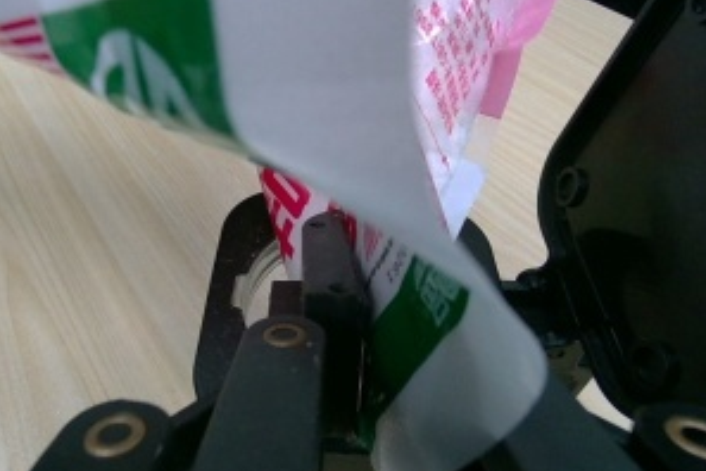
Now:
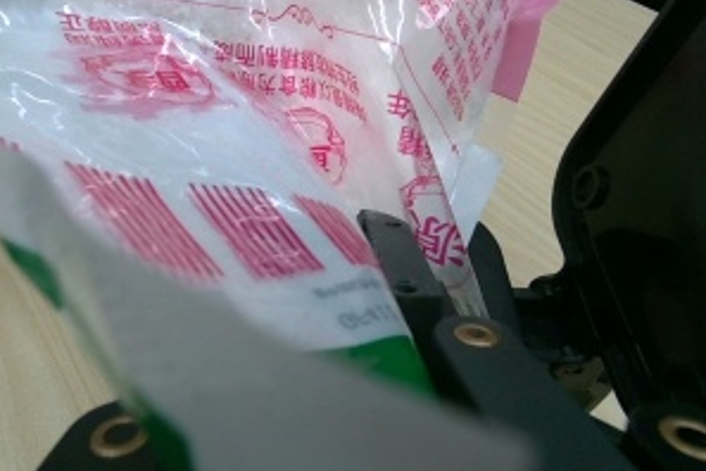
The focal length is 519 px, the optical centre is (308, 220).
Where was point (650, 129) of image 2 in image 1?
[622, 133]
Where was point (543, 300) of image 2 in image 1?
[529, 292]
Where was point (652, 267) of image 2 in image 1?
[625, 257]
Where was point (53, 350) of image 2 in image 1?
[64, 348]
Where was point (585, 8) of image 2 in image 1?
[579, 22]
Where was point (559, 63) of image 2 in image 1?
[553, 75]
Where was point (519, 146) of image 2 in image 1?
[514, 155]
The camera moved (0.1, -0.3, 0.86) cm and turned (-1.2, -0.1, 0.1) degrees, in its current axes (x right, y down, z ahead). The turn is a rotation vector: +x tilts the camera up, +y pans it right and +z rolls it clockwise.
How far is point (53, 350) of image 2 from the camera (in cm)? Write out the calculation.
Match in image 1: (64, 348)
Lens distortion: small
With the camera's turn undone = (64, 348) rotated by (1.2, 0.1, -0.1) degrees = (67, 337)
Parallax in x = 67 - 53 = 14 px
Pixels from centre = 67 - 308 = -241 px
Depth = (focal length * move right - pixels from centre * move ahead) / parallax = (519 * 0.1 - (-241) * 0.86) / 14 = (51.9 - (-207.26)) / 14 = 259.16 / 14 = 18.5 cm
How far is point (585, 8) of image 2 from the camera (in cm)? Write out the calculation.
Match in image 1: (579, 22)
Lens distortion: small
With the camera's turn undone = (579, 22) rotated by (1.2, 0.1, -0.1) degrees = (582, 9)
Parallax in x = 582 - 585 = -3 px, too small to triangulate
Estimated depth: about 43.8 cm
